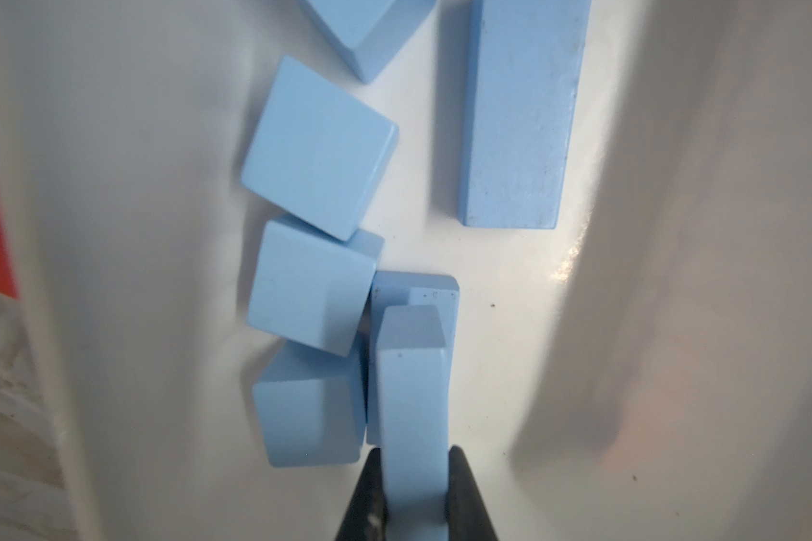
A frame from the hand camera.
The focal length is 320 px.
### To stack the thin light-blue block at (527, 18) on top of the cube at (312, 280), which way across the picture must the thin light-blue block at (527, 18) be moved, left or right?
Left

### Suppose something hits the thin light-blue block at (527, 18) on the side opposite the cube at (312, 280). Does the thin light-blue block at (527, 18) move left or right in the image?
Left

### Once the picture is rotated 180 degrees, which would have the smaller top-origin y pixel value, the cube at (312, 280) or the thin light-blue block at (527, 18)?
The cube

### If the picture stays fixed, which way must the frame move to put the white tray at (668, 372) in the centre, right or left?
Right

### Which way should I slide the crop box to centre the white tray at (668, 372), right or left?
Right

